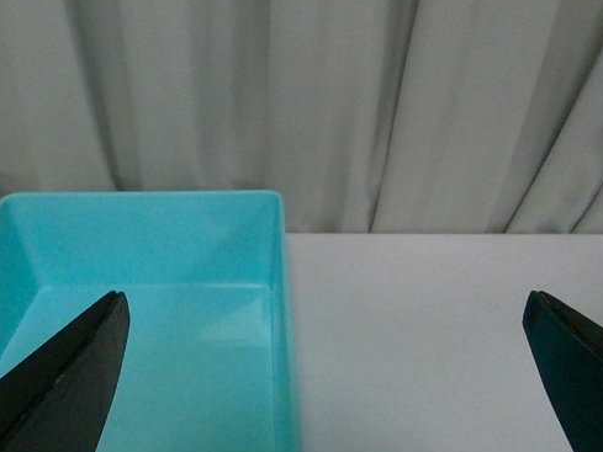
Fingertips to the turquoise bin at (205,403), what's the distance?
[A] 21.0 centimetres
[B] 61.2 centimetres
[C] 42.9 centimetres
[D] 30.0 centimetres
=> [D] 30.0 centimetres
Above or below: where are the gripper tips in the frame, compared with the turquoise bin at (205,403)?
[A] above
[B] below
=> [A] above
